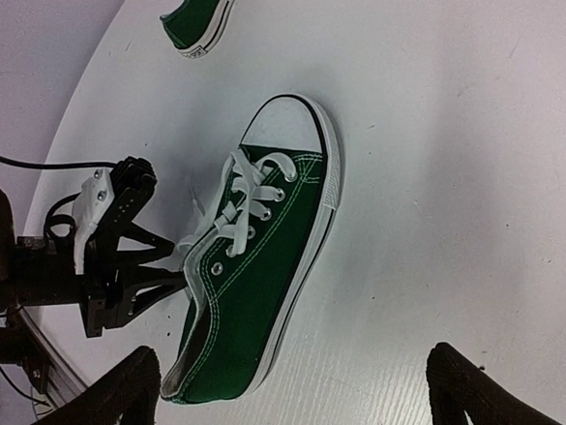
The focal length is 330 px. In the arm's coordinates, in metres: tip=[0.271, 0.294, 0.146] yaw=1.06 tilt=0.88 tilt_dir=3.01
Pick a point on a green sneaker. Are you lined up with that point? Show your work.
Green sneaker: at (194, 27)
Where the gripper would land if lowered straight down: (382, 329)
Gap right in the picture ≈ -0.178 m
Gap up in the picture ≈ 0.334 m
Picture right, in the arm's axes = (cos(yaw), sin(yaw)) = (cos(1.06), sin(1.06)) = (0.489, 0.872)
Picture up, in the arm's axes = (-sin(yaw), cos(yaw)) = (-0.872, 0.489)
Move = gap right · picture right + gap up · picture up = -0.178 · (0.489, 0.872) + 0.334 · (-0.872, 0.489) = (-0.378, 0.008) m
New position = tip + move = (0.271, 0.294) + (-0.378, 0.008) = (-0.107, 0.302) m
Length of the move = √((-0.378)² + 0.008²) = 0.378 m
Lined up (within 0.02 m)? 0.378 ≥ 0.02, so no
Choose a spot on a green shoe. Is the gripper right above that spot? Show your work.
Green shoe: at (250, 258)
Where the gripper would land if lowered straight down: (382, 329)
Gap right in the picture ≈ -0.084 m
Gap up in the picture ≈ 0.054 m
Picture right, in the arm's axes = (cos(yaw), sin(yaw)) = (cos(1.06), sin(1.06)) = (0.489, 0.872)
Picture up, in the arm's axes = (-sin(yaw), cos(yaw)) = (-0.872, 0.489)
Move = gap right · picture right + gap up · picture up = -0.084 · (0.489, 0.872) + 0.054 · (-0.872, 0.489) = (-0.088, -0.047) m
New position = tip + move = (0.271, 0.294) + (-0.088, -0.047) = (0.183, 0.247) m
Length of the move = √((-0.088)² + (-0.047)²) = 0.100 m
Lined up (within 0.02 m)? 0.100 ≥ 0.02, so no
